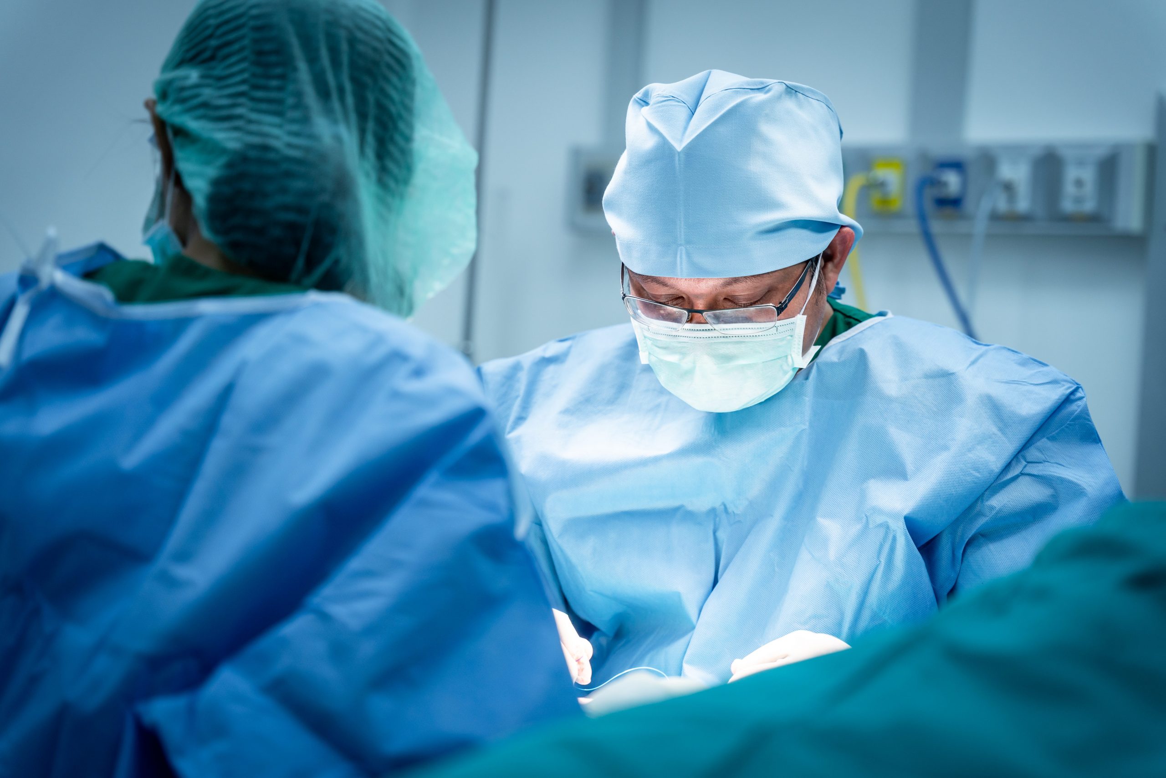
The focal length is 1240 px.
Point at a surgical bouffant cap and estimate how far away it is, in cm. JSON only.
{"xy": [727, 177], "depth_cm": 106.4}
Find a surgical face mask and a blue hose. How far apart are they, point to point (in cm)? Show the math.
Surgical face mask: at (725, 360), depth ~ 110.2 cm
Blue hose: at (936, 256), depth ~ 163.0 cm
Difference in the image plane ~ 37.0 cm
Depth difference = 163.0 - 110.2 = 52.8 cm
Distance = sqrt(difference in the image plane**2 + depth difference**2) = sqrt(37.0**2 + 52.8**2) = 64.5 cm
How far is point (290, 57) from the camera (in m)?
0.794
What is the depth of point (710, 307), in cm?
111.4
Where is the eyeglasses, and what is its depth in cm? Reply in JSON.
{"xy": [710, 315], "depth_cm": 110.2}
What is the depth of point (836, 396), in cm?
109.6
